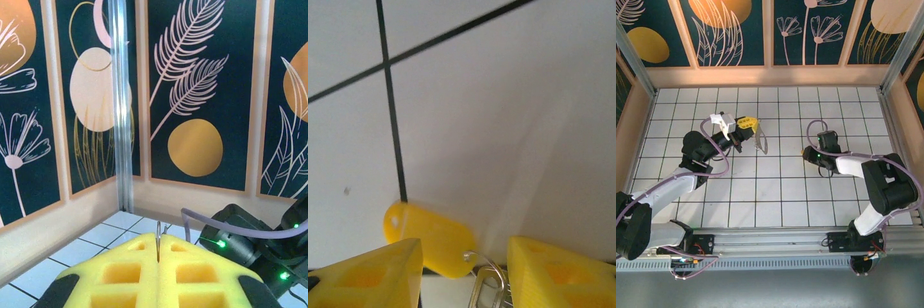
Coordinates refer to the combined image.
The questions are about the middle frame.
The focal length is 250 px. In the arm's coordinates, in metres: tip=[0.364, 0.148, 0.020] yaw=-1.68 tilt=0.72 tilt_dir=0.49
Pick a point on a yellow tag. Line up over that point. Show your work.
Yellow tag: pixel (428, 234)
Spot straight below the gripper: (474, 245)
Error right in the picture ≈ -0.020 m
Error up in the picture ≈ 0.003 m
Picture right, in the arm's axes = (cos(yaw), sin(yaw)) = (cos(-1.68), sin(-1.68)) = (-0.109, -0.994)
Picture up, in the arm's axes = (-sin(yaw), cos(yaw)) = (0.994, -0.109)
Move = error right × picture right + error up × picture up = -0.020 × (-0.109, -0.994) + 0.003 × (0.994, -0.109) = (0.005, 0.020) m
Goal = tip + move = (0.364, 0.148) + (0.005, 0.020) = (0.369, 0.168) m
Length of the move = √(0.005² + 0.020²) = 0.021 m
Lined up before the move (within 0.02 m)? 0.021 ≥ 0.02, so no
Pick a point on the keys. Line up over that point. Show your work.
Keys: pixel (486, 285)
Spot straight below the gripper: (474, 245)
Error right in the picture ≈ 0.004 m
Error up in the picture ≈ -0.016 m
Picture right, in the arm's axes = (cos(yaw), sin(yaw)) = (cos(-1.68), sin(-1.68)) = (-0.109, -0.994)
Picture up, in the arm's axes = (-sin(yaw), cos(yaw)) = (0.994, -0.109)
Move = error right × picture right + error up × picture up = 0.004 × (-0.109, -0.994) + (-0.016) × (0.994, -0.109) = (-0.016, -0.002) m
Goal = tip + move = (0.364, 0.148) + (-0.016, -0.002) = (0.348, 0.146) m
Length of the move = √((-0.016)² + (-0.002)²) = 0.016 m
Lined up before the move (within 0.02 m)? 0.016 < 0.02, so yes
